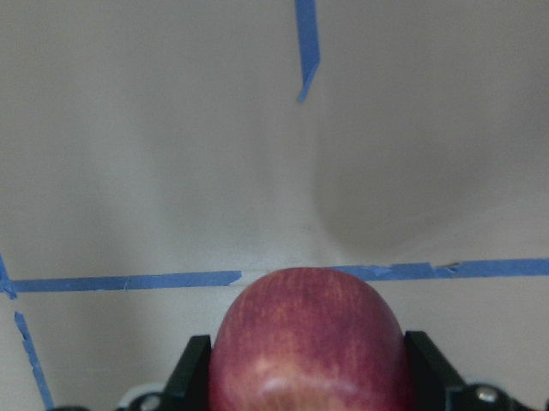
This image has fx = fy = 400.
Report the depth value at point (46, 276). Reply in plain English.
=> Roughly 0.30 meters.
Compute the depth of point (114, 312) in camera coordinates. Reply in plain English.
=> Maybe 0.30 meters.
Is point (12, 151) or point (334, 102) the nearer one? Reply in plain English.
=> Point (334, 102) is closest.
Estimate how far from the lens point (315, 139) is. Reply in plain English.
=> Depth: 0.24 meters.
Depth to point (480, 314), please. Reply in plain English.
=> 0.25 meters from the camera.
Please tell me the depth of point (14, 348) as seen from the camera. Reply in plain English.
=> Approximately 0.33 meters.
